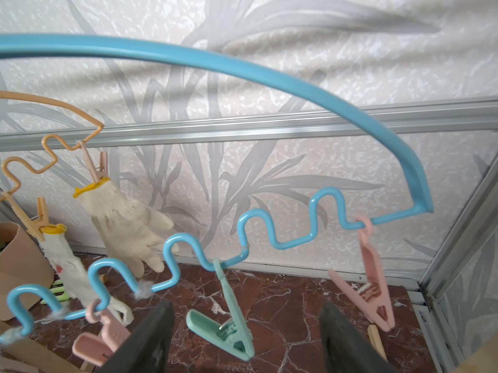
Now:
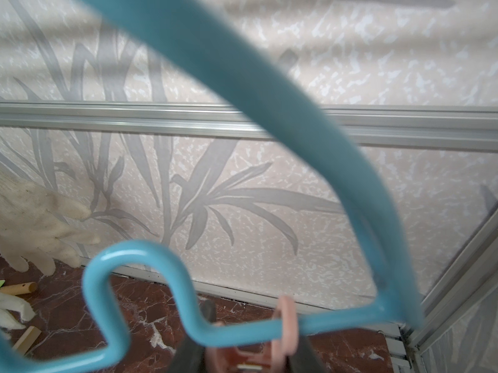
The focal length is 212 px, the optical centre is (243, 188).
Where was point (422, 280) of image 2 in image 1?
[434, 238]
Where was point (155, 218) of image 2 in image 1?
[204, 210]
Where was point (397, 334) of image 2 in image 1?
[416, 287]
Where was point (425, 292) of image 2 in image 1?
[437, 247]
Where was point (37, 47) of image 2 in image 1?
[117, 84]
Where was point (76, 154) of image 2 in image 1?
[140, 164]
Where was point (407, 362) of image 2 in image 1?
[426, 307]
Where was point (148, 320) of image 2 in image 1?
[206, 294]
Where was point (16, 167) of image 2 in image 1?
[86, 179]
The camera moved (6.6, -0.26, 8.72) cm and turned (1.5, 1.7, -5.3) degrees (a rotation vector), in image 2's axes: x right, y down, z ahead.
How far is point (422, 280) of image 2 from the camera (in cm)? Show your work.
Same point in image 1: (434, 238)
Lens distortion: small, but non-square pixels can throw off triangulation
Depth ~ 36.3 cm
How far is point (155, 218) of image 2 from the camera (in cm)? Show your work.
Same point in image 1: (204, 210)
Lens distortion: small
Without the rotation = (204, 210) rotated by (-1.5, -1.7, 5.3) degrees = (195, 212)
Parallax in x = 195 - 155 = 40 px
Pixels from centre = 195 - 243 = -48 px
Depth = (focal length * move right - pixels from centre * move ahead) / parallax = (212 * 6.6 - (-48) * 8.72) / 40 = (1399.2 - (-418.56)) / 40 = 1817.76 / 40 = 45.4 cm
